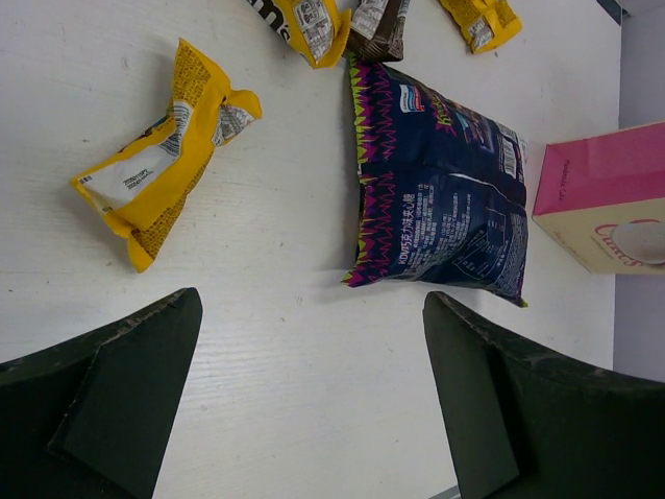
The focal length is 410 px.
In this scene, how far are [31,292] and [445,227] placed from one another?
268mm

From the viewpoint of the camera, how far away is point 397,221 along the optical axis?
305 millimetres

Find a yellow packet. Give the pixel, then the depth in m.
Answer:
[161,156], 0.221 m

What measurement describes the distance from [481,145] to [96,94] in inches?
11.31

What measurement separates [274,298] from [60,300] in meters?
0.133

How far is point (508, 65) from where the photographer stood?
490mm

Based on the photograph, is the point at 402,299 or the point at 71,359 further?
the point at 402,299

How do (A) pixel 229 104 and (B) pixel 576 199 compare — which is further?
(B) pixel 576 199

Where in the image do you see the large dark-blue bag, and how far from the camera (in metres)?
[442, 187], 0.313 metres

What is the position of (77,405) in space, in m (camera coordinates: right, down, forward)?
(-0.049, 0.030, 0.077)

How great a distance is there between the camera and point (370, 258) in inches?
12.35

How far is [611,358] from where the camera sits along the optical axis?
2.287 ft

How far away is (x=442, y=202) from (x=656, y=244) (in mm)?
353

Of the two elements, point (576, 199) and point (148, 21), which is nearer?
point (148, 21)

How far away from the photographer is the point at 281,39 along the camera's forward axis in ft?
0.984

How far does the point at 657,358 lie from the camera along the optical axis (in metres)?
0.704

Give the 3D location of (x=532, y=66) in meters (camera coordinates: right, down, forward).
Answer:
(0.255, -0.234, 0.526)

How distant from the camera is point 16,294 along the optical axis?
0.204 metres

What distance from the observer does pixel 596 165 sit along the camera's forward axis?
1.587 feet
